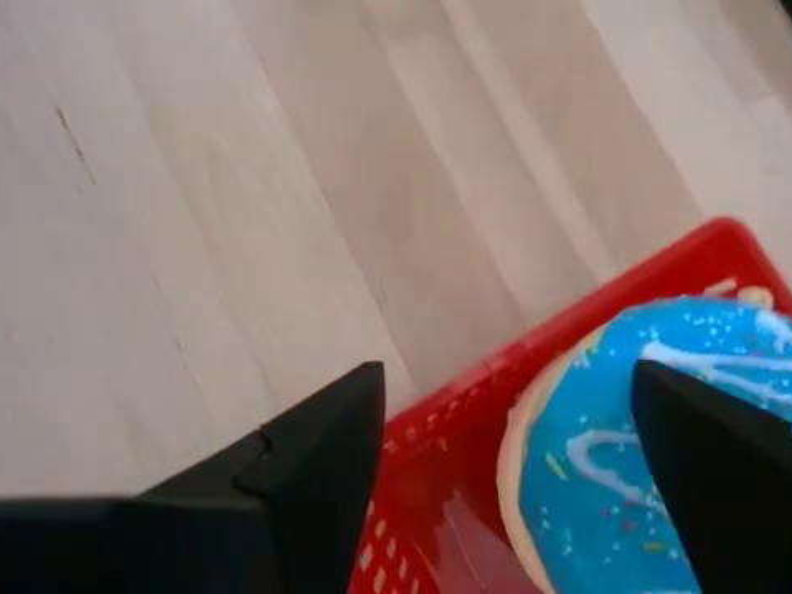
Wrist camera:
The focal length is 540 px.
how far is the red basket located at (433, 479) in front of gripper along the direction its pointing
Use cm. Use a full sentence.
In the gripper's forward direction, the gap from the tips to the red basket located at (433, 479) measures 5.5 centimeters.

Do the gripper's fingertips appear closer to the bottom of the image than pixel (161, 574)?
No.

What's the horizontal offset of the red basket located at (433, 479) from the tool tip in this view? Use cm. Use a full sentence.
The off-center distance of the red basket located at (433, 479) from the gripper centerline is 2.1 centimeters left.

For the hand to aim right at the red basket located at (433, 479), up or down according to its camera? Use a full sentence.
Seen from the hand camera, aiming at the red basket located at (433, 479) calls for a shift down.

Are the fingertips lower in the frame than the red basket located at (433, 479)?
No.

